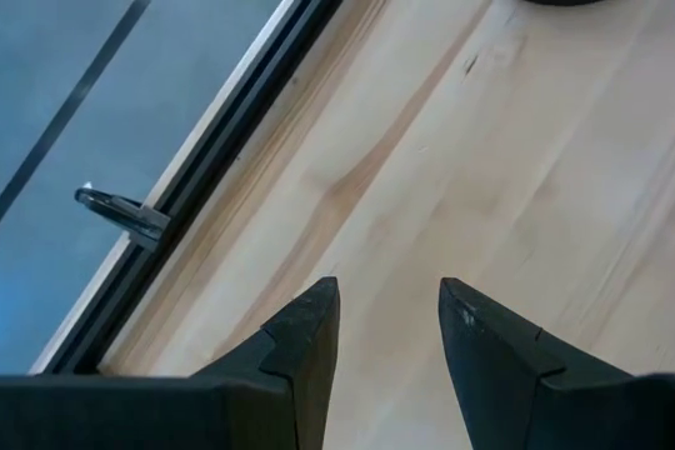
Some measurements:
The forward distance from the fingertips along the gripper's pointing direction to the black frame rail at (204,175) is 6.9 in.
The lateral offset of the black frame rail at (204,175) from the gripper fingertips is 4.5 in to the left.
